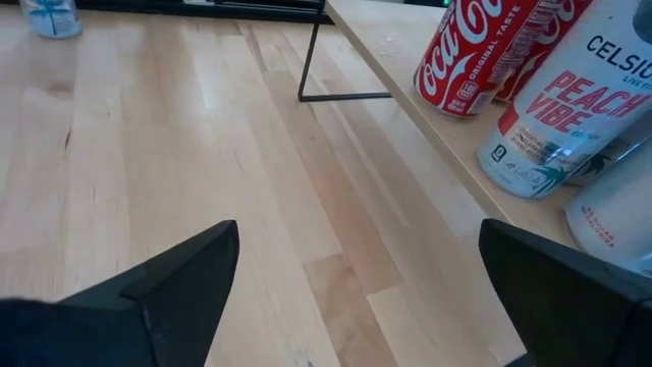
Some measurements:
**Question:** Does hugging the right side of the frame give more or less clearance from the red Coca-Cola can at (x=490, y=31) than hugging the left side?
**Answer:** Less.

**Question:** If the robot turns its camera a little to the left, does the white can at (x=585, y=97) move toward the middle of the view?
**Answer:** No.

**Question:** Coming at the white can at (x=585, y=97) from the side nearest the gripper: is that from the right or left in the image?
**Answer:** Left.

**Question:** If this photo were rotated 180 degrees, which would then sit nearer the top edge, the white can at (x=585, y=97) or the red Coca-Cola can at (x=490, y=31)?
**Answer:** The white can.

